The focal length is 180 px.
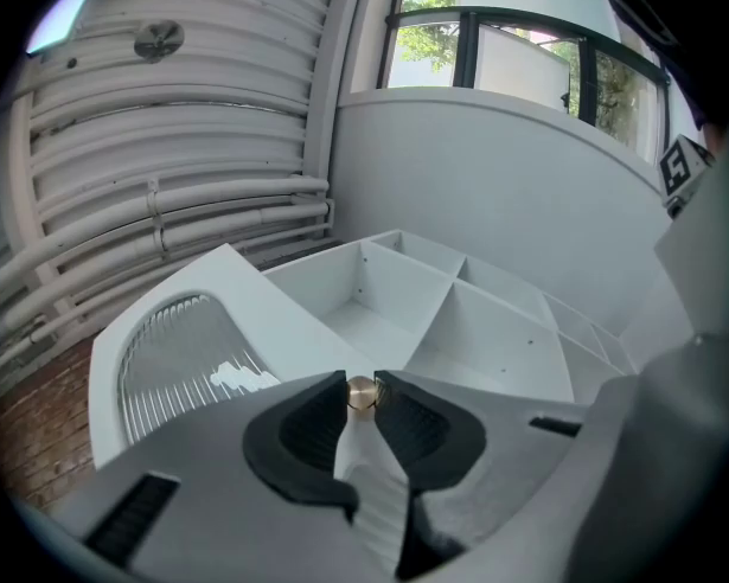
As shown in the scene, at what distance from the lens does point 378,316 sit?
25.31 inches

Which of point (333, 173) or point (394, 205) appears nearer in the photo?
point (394, 205)

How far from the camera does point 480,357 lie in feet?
1.564

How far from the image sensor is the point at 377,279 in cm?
60.0

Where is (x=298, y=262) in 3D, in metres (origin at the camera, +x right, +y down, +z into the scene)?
(-0.155, -0.068, 0.401)

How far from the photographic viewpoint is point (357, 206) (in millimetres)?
1203

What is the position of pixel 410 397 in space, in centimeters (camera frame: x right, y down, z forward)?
(2.1, 4.8, 7.4)

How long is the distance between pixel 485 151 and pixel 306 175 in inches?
46.30

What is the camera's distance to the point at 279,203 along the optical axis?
3.914 feet

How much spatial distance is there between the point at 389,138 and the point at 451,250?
81.0cm

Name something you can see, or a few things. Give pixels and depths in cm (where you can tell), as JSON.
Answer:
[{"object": "door", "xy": [237, 293]}, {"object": "knob", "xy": [362, 392], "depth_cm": 10.4}]

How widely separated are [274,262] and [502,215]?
1282 millimetres

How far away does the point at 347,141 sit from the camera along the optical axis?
1025 millimetres

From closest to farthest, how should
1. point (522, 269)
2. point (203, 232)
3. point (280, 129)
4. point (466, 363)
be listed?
point (466, 363) < point (203, 232) < point (522, 269) < point (280, 129)

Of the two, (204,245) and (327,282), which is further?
(204,245)

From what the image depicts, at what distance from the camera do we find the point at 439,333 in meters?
0.532

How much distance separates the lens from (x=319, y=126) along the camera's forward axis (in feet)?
3.135

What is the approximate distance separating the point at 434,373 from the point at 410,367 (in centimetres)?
7.4
